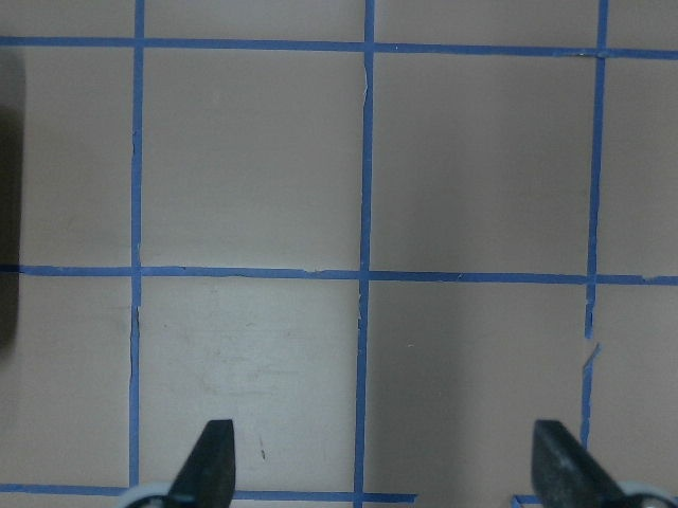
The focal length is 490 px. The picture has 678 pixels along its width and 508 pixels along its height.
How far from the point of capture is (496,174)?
51.0cm

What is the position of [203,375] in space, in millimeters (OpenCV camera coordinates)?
(-147, 128, 515)

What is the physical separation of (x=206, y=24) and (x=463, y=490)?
557 millimetres

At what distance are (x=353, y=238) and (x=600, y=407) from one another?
318 millimetres

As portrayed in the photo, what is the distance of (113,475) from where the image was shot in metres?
0.52

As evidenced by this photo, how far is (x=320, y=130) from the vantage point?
19.95 inches

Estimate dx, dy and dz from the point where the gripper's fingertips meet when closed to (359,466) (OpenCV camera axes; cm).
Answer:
(0.5, 16.8, 35.9)

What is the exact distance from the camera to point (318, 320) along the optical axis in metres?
0.51

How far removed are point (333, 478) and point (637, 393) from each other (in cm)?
33.6

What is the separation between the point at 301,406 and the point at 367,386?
0.238 feet

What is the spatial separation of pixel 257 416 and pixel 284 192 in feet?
0.78

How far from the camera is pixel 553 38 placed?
50.5cm

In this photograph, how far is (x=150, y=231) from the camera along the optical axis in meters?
0.51

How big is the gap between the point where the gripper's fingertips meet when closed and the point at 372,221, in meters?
0.36

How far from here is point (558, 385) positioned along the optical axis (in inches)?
20.39

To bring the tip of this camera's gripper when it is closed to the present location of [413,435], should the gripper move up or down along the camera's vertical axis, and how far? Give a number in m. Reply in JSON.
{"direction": "down", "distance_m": 0.135}

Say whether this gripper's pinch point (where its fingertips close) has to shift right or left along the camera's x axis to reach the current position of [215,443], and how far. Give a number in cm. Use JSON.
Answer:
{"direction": "left", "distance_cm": 4.6}

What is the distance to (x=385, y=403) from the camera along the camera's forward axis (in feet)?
1.70

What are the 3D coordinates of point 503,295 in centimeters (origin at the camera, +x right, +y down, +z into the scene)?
(16.8, 4.5, 51.4)

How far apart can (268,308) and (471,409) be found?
0.24m

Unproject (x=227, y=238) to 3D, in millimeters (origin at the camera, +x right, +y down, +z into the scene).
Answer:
(-121, -15, 510)

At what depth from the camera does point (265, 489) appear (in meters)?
0.52
